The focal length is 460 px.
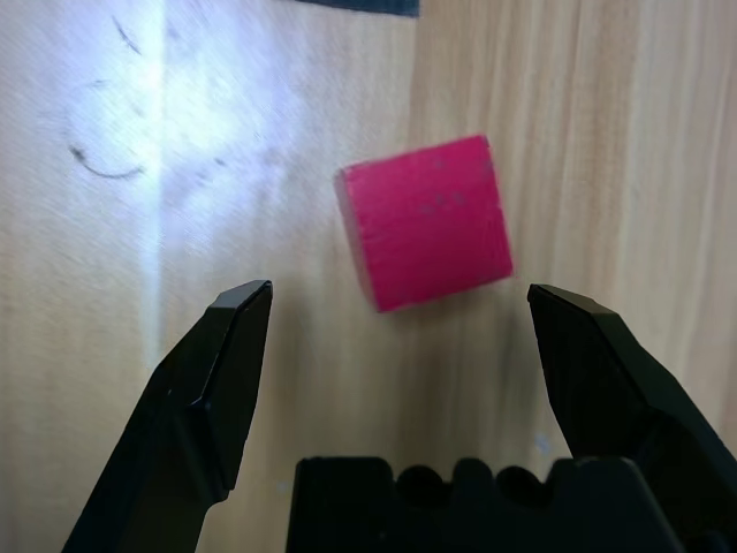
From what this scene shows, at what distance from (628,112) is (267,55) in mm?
128

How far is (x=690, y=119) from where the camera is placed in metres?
0.166

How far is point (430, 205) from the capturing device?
0.391 feet

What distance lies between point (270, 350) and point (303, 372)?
1.4 cm

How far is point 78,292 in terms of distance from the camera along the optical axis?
148mm

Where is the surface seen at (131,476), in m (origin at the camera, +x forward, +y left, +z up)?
(0.066, 0.034, -0.029)

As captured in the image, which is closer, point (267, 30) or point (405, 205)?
point (405, 205)

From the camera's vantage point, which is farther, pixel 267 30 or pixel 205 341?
pixel 267 30

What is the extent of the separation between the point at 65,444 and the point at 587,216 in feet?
0.653

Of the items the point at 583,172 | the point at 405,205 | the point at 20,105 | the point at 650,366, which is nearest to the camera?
the point at 650,366

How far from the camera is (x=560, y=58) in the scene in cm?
15.8

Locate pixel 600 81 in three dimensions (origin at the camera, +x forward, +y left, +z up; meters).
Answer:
(0.160, -0.084, 0.069)

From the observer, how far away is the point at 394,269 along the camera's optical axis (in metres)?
0.120

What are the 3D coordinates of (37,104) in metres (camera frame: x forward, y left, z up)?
(0.140, 0.102, 0.053)

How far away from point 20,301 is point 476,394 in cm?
15.8

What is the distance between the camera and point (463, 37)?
15.4cm

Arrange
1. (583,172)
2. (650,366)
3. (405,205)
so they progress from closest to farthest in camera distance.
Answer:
(650,366)
(405,205)
(583,172)

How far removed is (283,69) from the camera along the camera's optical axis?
149 millimetres

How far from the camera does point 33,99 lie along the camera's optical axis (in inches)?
5.52

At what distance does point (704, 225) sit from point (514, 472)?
0.159 meters

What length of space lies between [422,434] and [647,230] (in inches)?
4.43

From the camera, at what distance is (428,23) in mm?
152
